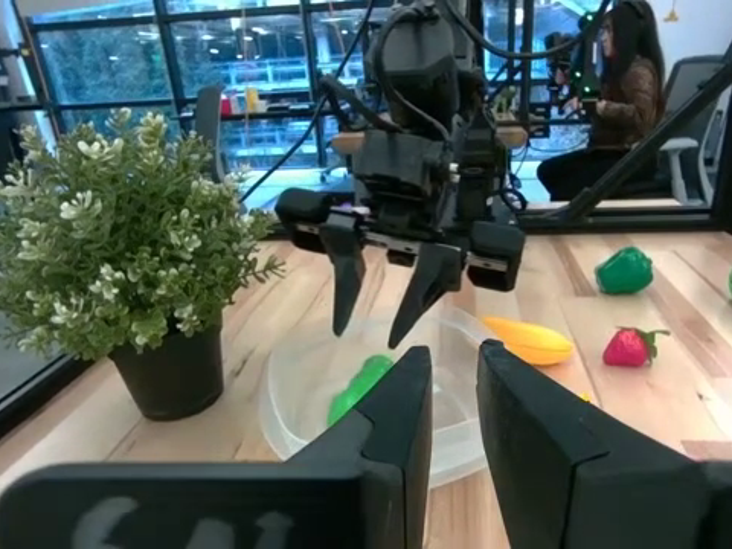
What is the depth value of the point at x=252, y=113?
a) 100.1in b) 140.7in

b

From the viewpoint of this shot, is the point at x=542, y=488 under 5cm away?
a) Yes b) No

b

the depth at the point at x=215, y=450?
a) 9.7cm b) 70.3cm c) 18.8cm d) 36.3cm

d

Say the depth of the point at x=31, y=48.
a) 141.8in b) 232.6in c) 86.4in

a

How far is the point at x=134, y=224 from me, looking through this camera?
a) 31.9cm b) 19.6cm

a

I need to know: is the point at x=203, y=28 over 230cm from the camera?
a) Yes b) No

a

